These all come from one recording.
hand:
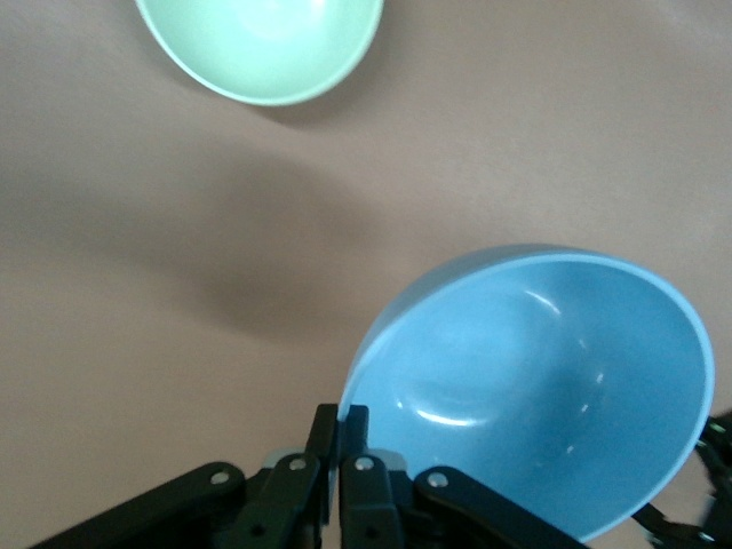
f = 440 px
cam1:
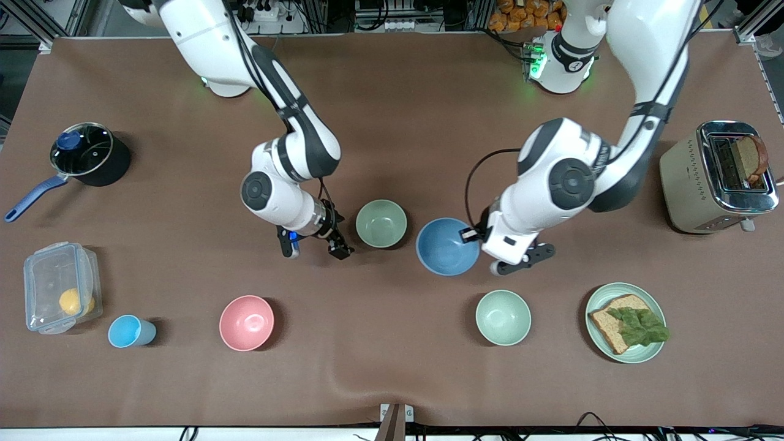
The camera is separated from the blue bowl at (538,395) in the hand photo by 20.0 cm.
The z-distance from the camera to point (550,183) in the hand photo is 35.5 cm.
